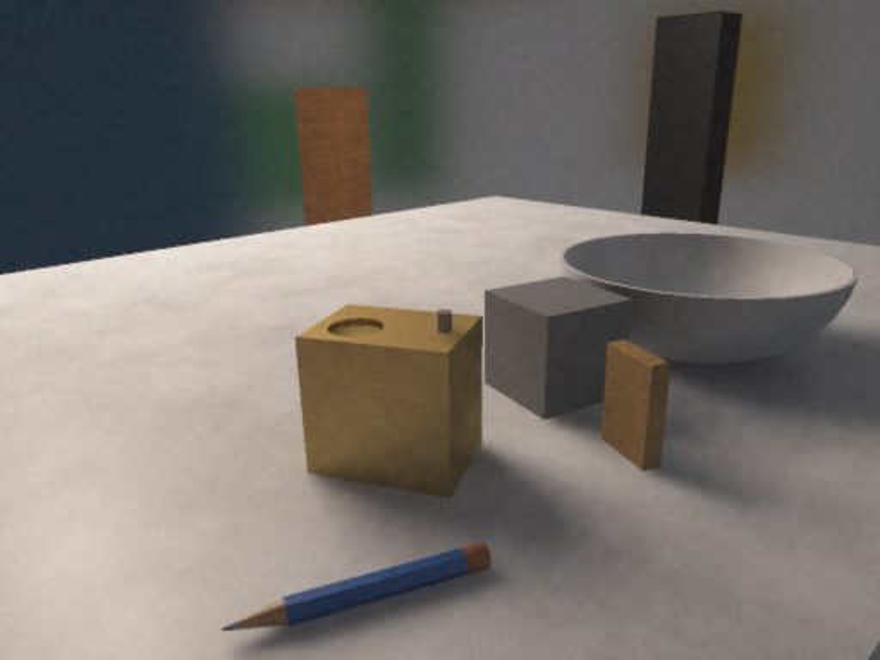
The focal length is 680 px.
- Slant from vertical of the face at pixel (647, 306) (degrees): 13
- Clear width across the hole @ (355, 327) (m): 0.026
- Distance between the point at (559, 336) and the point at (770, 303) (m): 0.123
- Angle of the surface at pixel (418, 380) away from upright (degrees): 0
